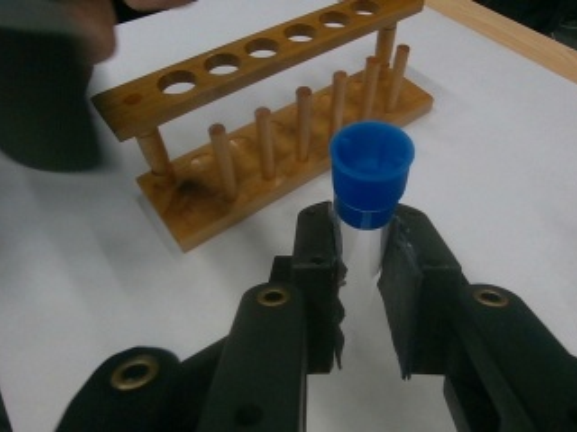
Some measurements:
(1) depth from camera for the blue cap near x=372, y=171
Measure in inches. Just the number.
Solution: 2.6
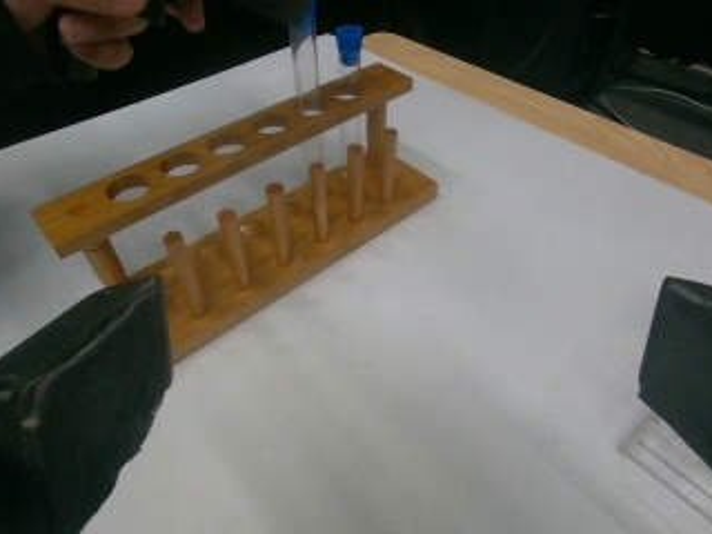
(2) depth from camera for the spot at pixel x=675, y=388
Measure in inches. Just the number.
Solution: 3.1
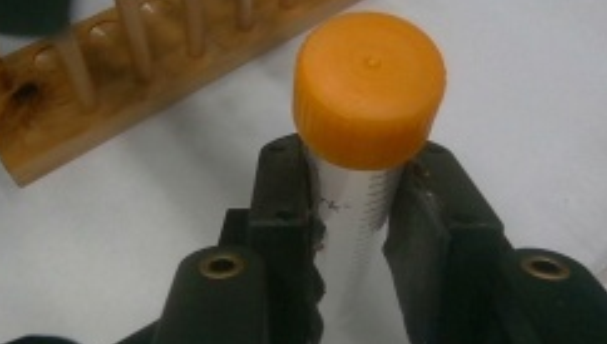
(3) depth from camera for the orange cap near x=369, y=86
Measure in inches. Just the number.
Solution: 2.3
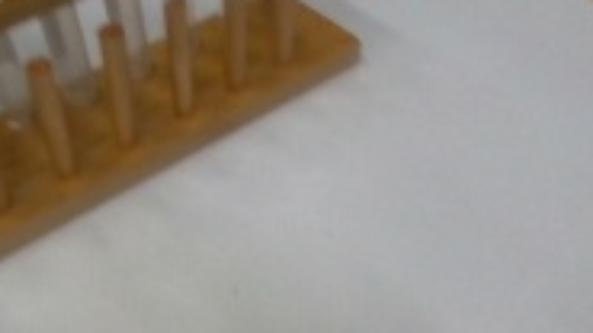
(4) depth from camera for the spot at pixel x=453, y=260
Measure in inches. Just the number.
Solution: 11.1
